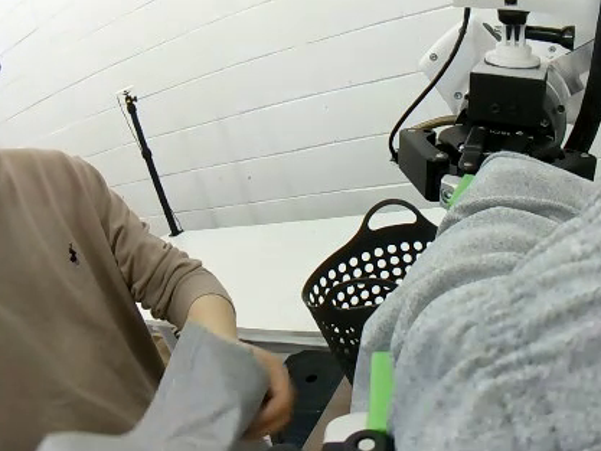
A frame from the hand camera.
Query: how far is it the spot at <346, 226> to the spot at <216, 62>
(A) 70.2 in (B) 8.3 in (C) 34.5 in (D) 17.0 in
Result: C
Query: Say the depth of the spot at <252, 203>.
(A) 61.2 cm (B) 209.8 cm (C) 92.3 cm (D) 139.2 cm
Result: B
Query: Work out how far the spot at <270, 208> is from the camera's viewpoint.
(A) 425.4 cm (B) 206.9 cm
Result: B
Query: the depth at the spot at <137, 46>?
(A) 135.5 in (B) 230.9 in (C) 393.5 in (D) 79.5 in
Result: D
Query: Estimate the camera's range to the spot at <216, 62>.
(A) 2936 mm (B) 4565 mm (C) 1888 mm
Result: C
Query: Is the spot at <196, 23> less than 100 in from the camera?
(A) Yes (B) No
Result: A
